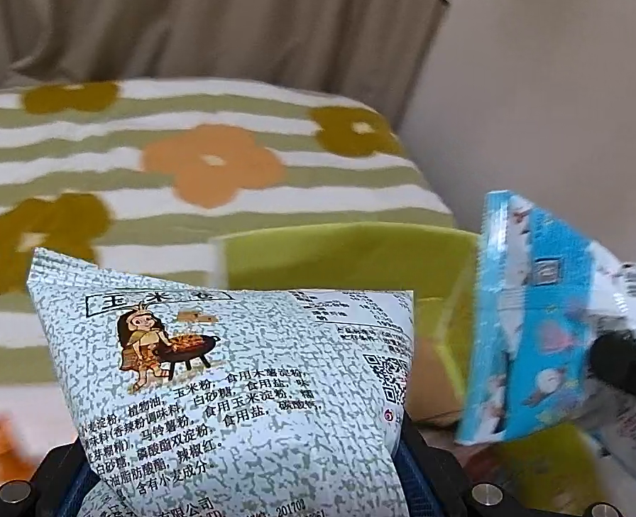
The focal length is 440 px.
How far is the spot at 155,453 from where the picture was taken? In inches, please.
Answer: ~2.6 inches
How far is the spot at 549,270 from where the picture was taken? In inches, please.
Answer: ~6.3 inches
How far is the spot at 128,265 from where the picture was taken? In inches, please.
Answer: ~25.8 inches
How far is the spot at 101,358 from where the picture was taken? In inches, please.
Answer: ~2.9 inches
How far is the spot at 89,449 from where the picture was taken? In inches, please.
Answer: ~2.6 inches
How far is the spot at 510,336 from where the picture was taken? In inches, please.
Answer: ~6.3 inches
